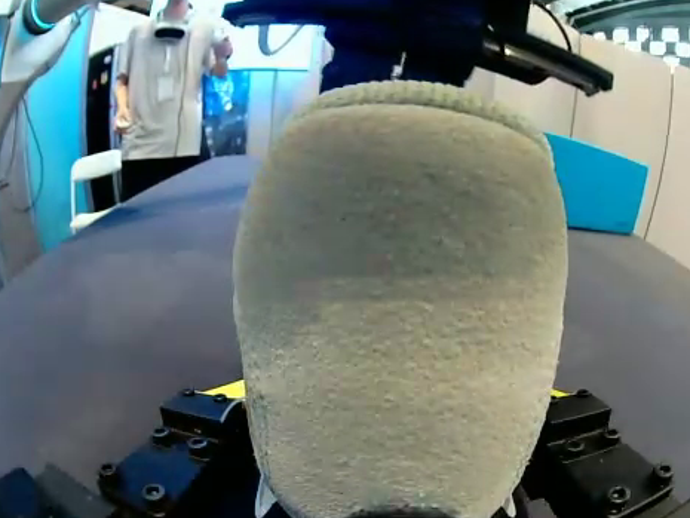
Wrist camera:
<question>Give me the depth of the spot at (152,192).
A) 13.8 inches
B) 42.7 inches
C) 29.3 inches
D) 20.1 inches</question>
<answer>D)</answer>
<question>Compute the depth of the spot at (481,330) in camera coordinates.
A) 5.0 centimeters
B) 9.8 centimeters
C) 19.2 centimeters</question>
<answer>A)</answer>
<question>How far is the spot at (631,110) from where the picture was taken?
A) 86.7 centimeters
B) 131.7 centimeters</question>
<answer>B)</answer>
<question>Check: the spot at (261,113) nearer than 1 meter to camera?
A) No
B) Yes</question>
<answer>A)</answer>
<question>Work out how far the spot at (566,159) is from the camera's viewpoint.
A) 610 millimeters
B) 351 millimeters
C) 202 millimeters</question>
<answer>B)</answer>
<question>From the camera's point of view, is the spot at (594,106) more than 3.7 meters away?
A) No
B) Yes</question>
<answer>A)</answer>
